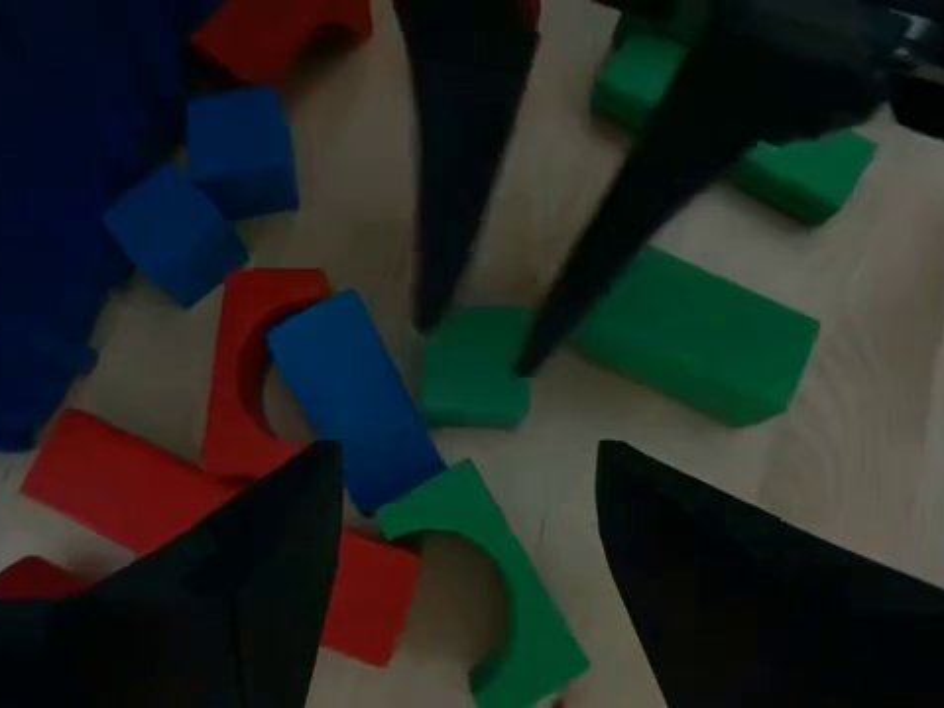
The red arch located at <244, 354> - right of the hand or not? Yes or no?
No.

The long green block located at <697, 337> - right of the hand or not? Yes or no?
Yes.

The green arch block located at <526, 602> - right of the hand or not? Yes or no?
Yes.

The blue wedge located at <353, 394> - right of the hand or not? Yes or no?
No.

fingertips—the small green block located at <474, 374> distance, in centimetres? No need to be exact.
The small green block located at <474, 374> lies roughly 7 cm from the fingertips.

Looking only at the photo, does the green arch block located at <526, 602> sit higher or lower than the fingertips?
The green arch block located at <526, 602> is lower in the photo.

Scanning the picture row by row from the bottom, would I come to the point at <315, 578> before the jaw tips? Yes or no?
Yes.

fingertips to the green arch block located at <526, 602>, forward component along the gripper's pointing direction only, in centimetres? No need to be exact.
Projected onto the approach axis, the distance from the fingertips to the green arch block located at <526, 602> comes to 3 cm.

